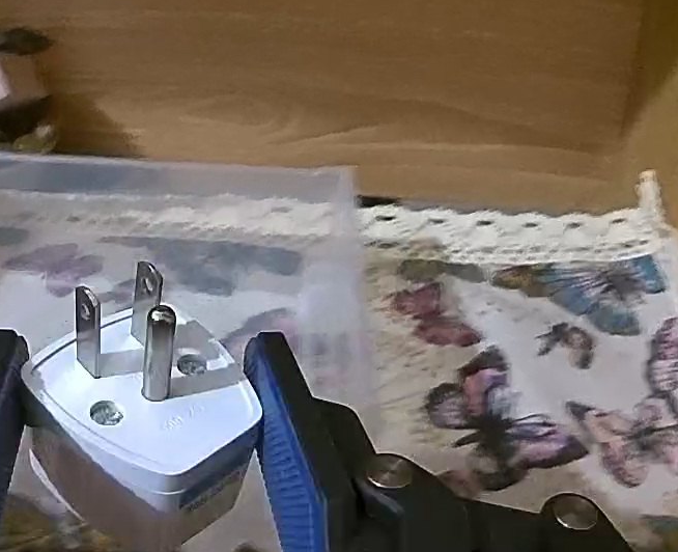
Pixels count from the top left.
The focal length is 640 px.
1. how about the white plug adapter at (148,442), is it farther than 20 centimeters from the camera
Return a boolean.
false
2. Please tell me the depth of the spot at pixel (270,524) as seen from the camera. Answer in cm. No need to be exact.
24 centimeters
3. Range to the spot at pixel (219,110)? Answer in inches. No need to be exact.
17 inches
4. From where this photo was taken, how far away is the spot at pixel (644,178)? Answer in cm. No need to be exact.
37 centimeters
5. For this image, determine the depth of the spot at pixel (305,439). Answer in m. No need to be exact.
0.09 meters
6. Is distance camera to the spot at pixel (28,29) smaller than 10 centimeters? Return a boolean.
false
